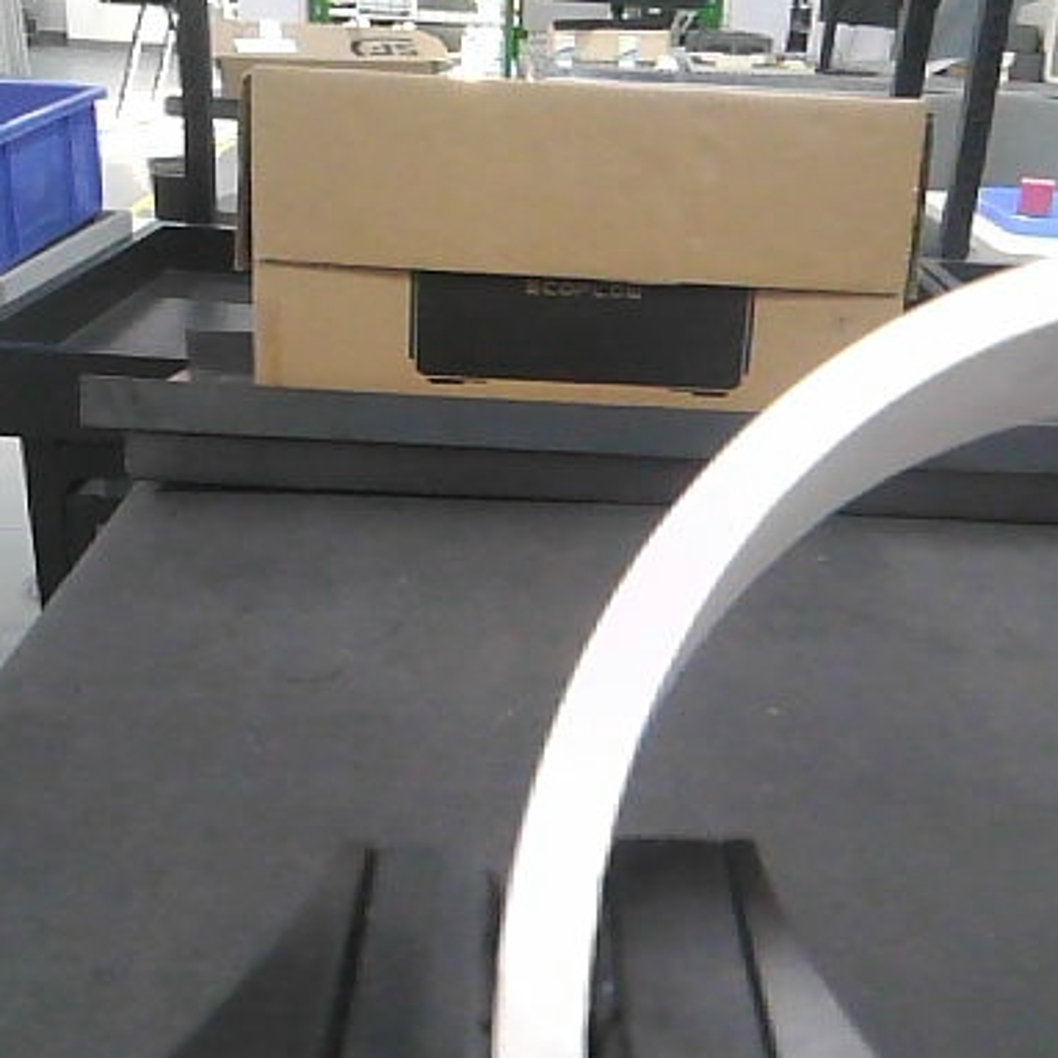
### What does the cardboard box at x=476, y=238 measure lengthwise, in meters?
0.45 m

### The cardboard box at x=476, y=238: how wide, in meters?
0.21 m

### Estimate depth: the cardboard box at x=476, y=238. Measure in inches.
37 in

